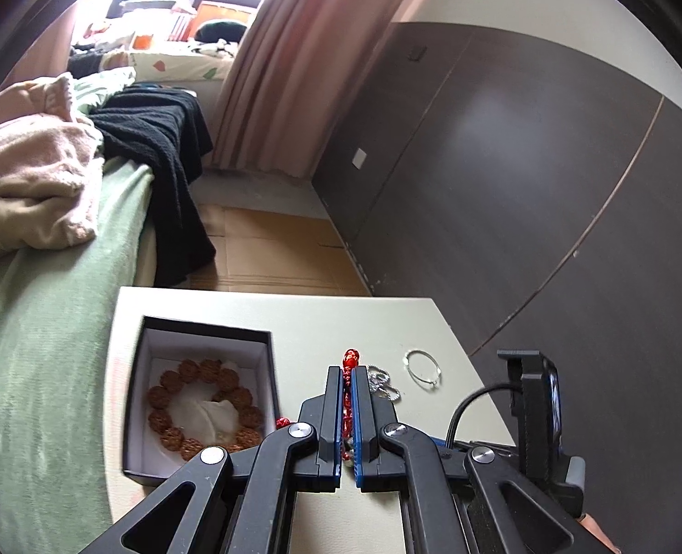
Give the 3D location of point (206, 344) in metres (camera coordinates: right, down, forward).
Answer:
(-0.103, 0.050, 0.196)

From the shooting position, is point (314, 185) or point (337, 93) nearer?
point (337, 93)

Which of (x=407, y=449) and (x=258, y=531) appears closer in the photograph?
(x=258, y=531)

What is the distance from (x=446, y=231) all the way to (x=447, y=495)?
2.838 feet

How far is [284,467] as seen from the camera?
60mm

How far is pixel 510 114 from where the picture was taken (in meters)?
0.623

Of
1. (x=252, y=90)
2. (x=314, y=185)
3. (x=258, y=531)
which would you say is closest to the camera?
(x=258, y=531)

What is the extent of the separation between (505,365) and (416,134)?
85.8 cm

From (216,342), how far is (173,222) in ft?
1.734

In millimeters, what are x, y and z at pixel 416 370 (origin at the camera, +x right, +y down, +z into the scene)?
(90, 110, 317)

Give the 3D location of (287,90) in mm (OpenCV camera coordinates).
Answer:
(-268, -949, 1187)

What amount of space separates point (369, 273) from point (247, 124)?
0.969 metres

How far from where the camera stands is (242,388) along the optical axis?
0.202 meters

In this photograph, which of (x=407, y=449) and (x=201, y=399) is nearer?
(x=407, y=449)

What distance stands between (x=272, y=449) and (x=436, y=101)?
3.719 feet

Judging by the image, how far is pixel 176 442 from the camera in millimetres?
145

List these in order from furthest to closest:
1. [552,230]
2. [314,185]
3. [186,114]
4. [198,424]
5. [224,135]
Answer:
[314,185] → [224,135] → [186,114] → [552,230] → [198,424]

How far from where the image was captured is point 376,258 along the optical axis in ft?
3.692

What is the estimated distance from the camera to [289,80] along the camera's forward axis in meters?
1.149

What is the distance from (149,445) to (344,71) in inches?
62.31

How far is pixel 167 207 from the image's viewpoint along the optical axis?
54.7cm

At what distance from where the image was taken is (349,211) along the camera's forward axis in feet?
4.317

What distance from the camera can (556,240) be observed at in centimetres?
52.9
